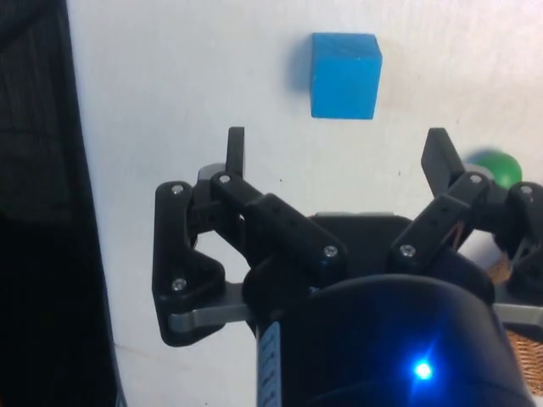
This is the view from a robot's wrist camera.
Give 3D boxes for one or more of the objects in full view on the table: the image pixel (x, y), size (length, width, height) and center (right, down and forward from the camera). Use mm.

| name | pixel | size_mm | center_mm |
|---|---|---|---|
| blue cube | [345, 74] | [49, 49, 52] | [55, -102, 407] |

